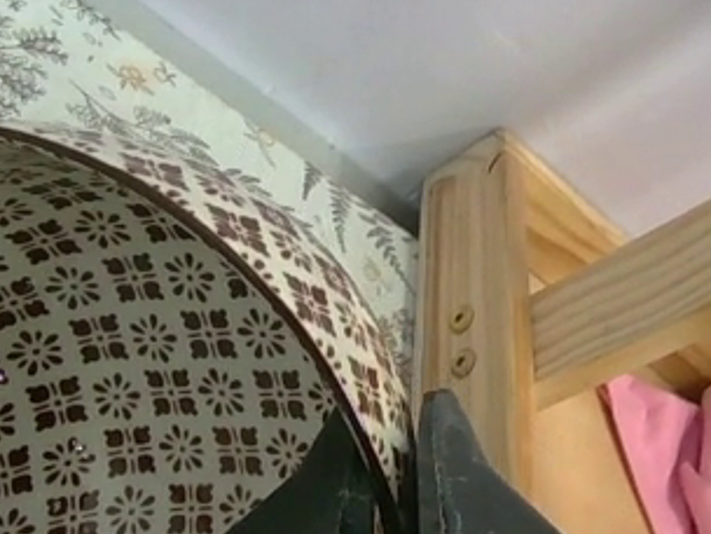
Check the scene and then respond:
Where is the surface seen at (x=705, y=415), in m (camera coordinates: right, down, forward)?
(0.198, 0.084, 0.507)

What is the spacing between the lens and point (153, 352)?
0.563 ft

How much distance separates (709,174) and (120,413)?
355 mm

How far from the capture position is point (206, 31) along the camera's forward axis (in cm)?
38.5

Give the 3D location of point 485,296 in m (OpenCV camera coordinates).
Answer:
(0.054, 0.012, 0.377)

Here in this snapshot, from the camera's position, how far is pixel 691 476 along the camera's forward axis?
1.563 feet

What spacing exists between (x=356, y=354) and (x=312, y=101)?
313mm

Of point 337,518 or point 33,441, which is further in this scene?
point 33,441

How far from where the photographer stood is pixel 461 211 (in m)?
0.419

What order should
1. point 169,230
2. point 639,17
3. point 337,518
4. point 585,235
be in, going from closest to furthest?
point 337,518, point 169,230, point 639,17, point 585,235

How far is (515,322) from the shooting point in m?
0.360

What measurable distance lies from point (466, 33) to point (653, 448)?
244 millimetres

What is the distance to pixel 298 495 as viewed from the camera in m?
0.092

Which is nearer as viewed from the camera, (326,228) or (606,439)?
(326,228)

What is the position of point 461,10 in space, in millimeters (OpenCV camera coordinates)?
(44, -106, 378)

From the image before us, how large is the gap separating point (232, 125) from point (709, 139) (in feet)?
0.737

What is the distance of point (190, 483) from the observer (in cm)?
17.5

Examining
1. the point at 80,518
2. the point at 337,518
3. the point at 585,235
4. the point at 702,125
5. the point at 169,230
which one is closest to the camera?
the point at 337,518

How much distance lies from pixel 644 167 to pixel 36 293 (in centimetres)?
34.6

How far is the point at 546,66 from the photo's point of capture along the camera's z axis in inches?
15.71

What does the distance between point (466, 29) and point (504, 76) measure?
3.1 cm

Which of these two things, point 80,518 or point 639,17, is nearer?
point 80,518

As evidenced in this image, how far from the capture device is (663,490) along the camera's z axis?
1.554 feet
